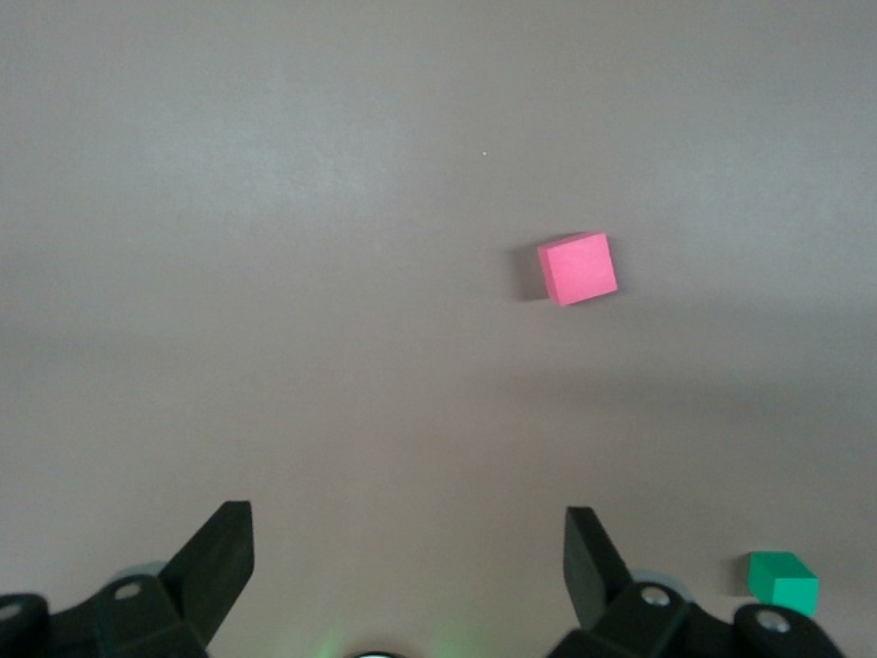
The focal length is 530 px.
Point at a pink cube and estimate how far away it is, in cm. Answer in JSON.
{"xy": [577, 261], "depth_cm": 52.4}
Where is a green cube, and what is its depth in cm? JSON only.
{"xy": [781, 579], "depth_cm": 60.1}
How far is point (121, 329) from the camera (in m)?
0.612
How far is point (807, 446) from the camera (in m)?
0.619
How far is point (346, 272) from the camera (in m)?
0.592
